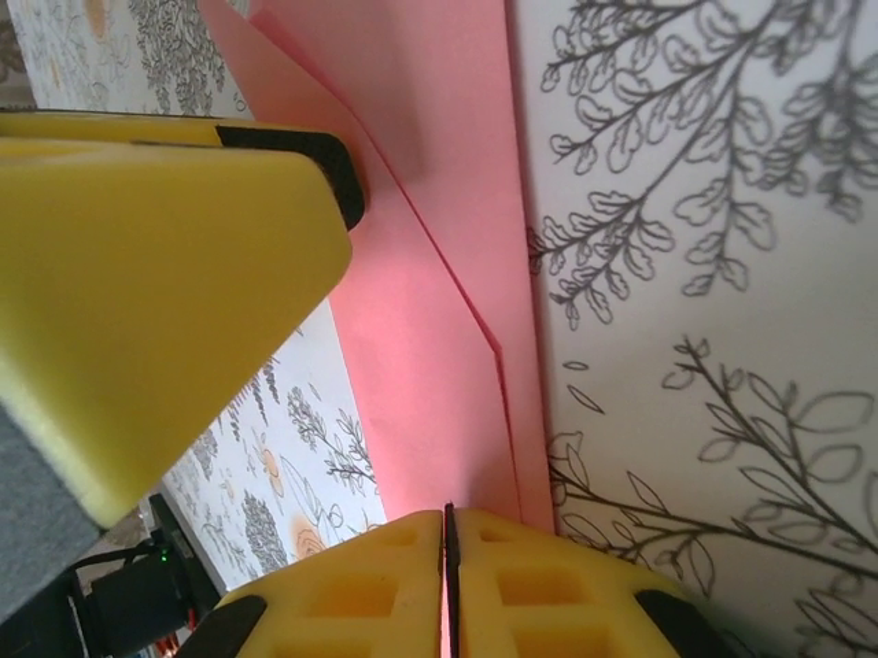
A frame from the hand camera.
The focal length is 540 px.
**Question:** To get the tool pointing straight at the orange printed flower at (306, 538), which way do I go and by how much?
Options: left 4.6 centimeters; down 6.6 centimeters | right 4.6 centimeters; up 6.6 centimeters | left 4.6 centimeters; up 6.6 centimeters | right 4.6 centimeters; down 6.6 centimeters
**Answer:** left 4.6 centimeters; down 6.6 centimeters

**Question:** Tell me whether the jaws would still fall short of the orange printed flower at (306, 538) once pushed 9 centimeters along their axis.
Options: No | Yes
**Answer:** No

**Question:** Compute the left/right, up/down and forward/back components of the move to the paper at (431, 302), in the hand frame.
Options: left 0.3 centimeters; down 3.9 centimeters; forward 1.0 centimeters | left 0.3 centimeters; up 3.9 centimeters; forward 1.0 centimeters
**Answer:** left 0.3 centimeters; up 3.9 centimeters; forward 1.0 centimeters

